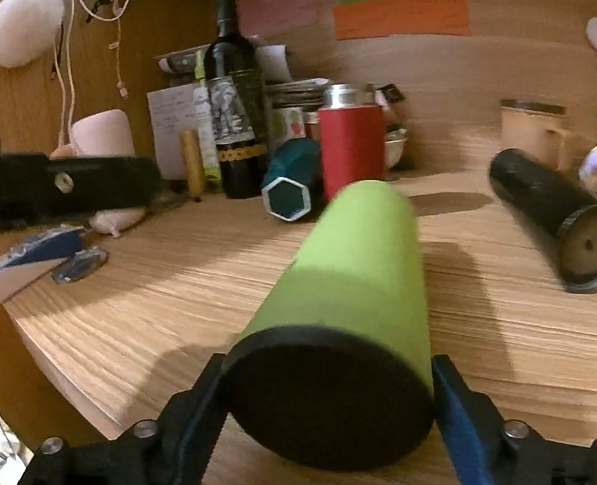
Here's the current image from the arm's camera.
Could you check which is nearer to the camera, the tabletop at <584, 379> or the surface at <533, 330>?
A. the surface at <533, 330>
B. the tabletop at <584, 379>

B

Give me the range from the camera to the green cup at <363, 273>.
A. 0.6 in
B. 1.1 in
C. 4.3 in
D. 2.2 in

C

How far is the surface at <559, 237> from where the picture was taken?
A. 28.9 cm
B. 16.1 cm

B

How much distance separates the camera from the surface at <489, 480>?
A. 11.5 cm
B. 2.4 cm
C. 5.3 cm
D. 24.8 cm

C

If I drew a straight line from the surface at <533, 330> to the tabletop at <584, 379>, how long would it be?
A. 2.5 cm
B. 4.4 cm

B

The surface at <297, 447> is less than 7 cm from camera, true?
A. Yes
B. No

B

